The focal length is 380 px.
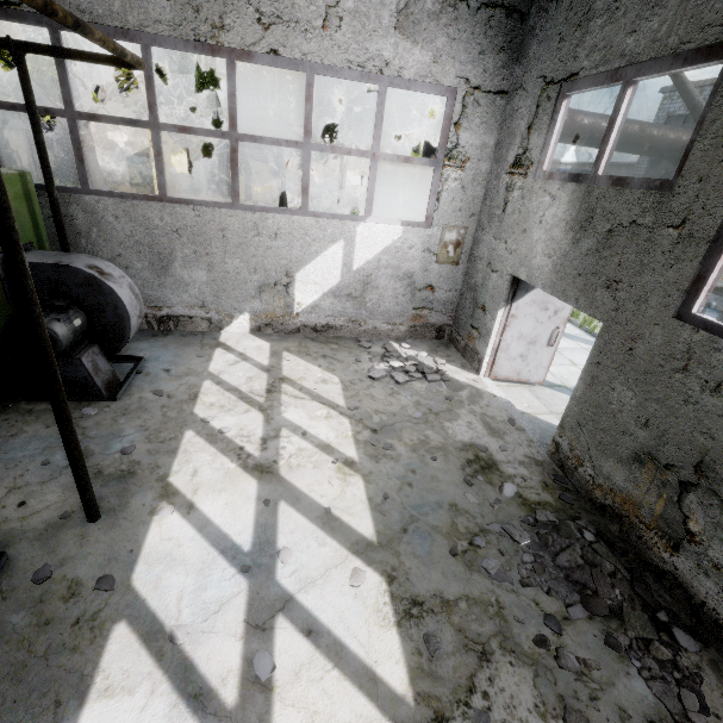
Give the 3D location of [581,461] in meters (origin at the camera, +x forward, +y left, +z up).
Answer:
(5.25, -3.03, -1.38)

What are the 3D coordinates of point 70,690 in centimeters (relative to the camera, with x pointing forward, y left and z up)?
(281, 215, -243)

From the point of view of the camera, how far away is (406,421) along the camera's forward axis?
20.7 ft

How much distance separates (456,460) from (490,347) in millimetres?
3030

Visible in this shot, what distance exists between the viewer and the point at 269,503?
14.8 feet

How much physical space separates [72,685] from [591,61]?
8.78 metres

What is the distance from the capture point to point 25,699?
8.96 feet

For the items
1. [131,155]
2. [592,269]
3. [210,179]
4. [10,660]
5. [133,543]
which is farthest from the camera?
[210,179]

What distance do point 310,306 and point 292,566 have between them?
5.80 meters

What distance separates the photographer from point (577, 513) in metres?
4.93

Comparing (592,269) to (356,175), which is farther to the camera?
(356,175)

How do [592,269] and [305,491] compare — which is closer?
[305,491]

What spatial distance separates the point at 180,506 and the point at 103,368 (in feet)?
9.80

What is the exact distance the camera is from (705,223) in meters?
3.78

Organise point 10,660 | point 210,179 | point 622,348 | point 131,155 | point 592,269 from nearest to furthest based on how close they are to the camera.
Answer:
point 10,660, point 622,348, point 592,269, point 131,155, point 210,179

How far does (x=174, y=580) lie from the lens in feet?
11.8

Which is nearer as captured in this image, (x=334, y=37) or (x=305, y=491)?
(x=305, y=491)

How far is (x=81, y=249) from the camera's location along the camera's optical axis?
7288 mm

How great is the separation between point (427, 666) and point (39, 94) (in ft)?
48.8

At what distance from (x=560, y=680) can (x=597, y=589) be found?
103cm

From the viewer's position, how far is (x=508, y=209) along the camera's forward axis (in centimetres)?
716

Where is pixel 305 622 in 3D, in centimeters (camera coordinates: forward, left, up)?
(340, 50, -234)

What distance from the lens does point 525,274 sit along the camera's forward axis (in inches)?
259
